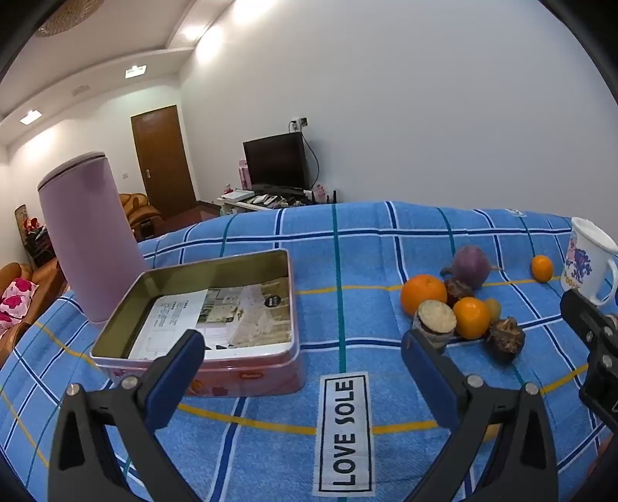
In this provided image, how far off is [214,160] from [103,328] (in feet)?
10.839

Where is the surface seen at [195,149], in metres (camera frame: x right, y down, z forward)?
(-1.777, -1.901, 3.298)

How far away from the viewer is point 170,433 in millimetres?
128

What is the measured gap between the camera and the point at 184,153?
11.719 ft

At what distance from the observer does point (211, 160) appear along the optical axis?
117.19 inches

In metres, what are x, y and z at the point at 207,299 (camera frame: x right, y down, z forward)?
(-0.117, 0.043, 0.274)

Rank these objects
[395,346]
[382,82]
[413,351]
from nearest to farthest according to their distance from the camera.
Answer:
1. [413,351]
2. [395,346]
3. [382,82]

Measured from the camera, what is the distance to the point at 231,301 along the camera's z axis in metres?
0.270

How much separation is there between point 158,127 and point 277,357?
4.555 m

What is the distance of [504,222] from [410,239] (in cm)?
16.8

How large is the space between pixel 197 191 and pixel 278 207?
10.015ft

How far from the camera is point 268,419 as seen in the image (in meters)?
0.143

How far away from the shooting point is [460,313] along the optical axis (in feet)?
0.571

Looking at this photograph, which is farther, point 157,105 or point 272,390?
point 157,105

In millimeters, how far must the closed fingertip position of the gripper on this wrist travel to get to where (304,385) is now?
71

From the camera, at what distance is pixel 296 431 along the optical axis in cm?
13.2

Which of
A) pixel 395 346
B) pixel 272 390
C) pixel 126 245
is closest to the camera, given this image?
pixel 272 390

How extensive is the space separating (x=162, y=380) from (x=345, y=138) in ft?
5.327

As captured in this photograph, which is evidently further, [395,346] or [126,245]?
[126,245]

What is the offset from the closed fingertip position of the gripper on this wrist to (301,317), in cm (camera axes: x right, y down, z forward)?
(-0.1, 2.0, 10.8)

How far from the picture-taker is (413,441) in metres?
0.108

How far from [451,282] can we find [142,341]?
0.347m

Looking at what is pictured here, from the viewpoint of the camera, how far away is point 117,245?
0.803ft

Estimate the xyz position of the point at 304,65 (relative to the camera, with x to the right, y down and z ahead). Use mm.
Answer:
(12, -1455, 1280)

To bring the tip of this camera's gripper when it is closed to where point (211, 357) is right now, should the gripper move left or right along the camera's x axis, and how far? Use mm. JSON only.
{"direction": "left", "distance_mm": 61}

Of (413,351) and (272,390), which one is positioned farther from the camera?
(272,390)

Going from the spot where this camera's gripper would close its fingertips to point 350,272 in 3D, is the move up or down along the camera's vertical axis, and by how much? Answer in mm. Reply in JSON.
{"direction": "up", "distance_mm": 25}
